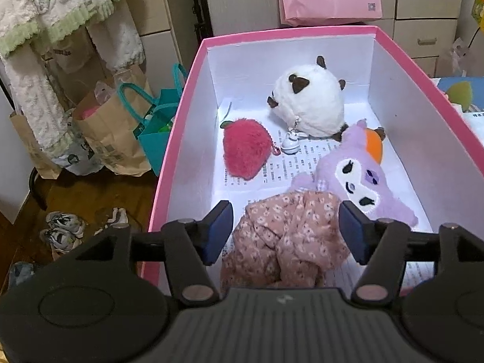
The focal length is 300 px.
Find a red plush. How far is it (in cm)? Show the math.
Position in the image: (247, 140)
Edge pixels: (246, 119), (250, 179)
Apparent size = sqrt((250 - 246)^2 + (179 - 119)^2) = 60 px
Actual size: about 6.0 cm
Distance = focal length * actual size / apparent size = 300 * 6.0 / 60 = 30.0 cm
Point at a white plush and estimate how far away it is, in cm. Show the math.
Position in the image: (315, 106)
Edge pixels: (287, 125), (336, 79)
Apparent size = sqrt((336 - 287)^2 + (125 - 79)^2) = 67 px
Actual size: about 7.3 cm
Distance = focal length * actual size / apparent size = 300 * 7.3 / 67 = 32.7 cm
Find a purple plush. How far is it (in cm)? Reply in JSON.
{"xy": [349, 172], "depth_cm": 23.5}
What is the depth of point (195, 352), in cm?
4.2
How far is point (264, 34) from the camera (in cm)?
31.4
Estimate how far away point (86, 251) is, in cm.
7.1
